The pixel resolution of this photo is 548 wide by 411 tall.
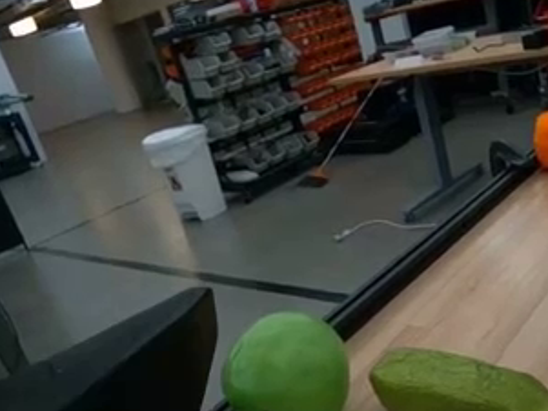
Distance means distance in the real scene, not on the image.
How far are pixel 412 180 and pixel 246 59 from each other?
5.291 ft

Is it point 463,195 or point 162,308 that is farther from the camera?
point 463,195

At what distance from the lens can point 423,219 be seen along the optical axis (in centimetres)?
300.2

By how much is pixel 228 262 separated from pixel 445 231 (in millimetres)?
2740

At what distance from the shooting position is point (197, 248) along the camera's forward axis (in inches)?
143.58

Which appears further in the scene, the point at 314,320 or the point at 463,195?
the point at 463,195

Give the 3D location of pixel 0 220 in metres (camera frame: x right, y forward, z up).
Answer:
(-1.876, 4.492, -0.113)

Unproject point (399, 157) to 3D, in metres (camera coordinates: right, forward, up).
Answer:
(0.914, 4.212, 0.351)

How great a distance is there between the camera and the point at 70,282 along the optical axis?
12.297 feet

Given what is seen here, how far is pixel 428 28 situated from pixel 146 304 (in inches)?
135.80

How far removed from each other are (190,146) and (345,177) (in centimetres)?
107.3

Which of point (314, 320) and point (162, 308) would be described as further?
point (314, 320)

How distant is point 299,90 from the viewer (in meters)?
4.69

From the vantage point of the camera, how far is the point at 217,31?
13.898 ft

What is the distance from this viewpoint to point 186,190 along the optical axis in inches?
156.89

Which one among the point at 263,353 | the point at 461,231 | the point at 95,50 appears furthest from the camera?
the point at 95,50

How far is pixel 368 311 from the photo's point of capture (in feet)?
1.66

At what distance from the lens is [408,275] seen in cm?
54.7

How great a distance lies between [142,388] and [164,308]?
1.8 centimetres

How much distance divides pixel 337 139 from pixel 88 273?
2.08 meters

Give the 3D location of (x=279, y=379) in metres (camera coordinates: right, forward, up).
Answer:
(0.004, 0.357, -0.105)

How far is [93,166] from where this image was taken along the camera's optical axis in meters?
5.59

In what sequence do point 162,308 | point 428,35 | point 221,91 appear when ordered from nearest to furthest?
point 162,308 → point 428,35 → point 221,91
